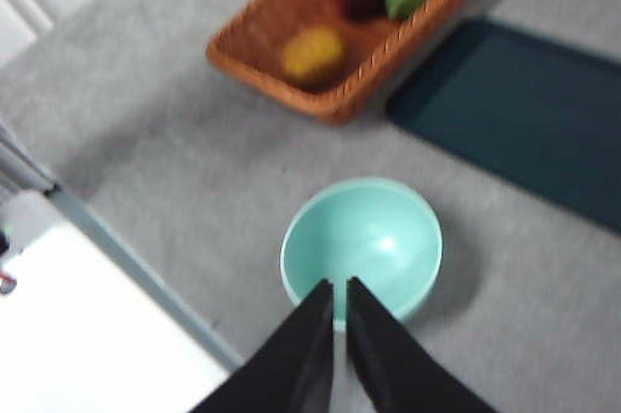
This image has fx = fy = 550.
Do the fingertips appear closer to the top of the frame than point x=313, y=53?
no
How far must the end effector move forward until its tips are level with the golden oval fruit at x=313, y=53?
0.435 m
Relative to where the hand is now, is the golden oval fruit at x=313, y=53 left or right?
left
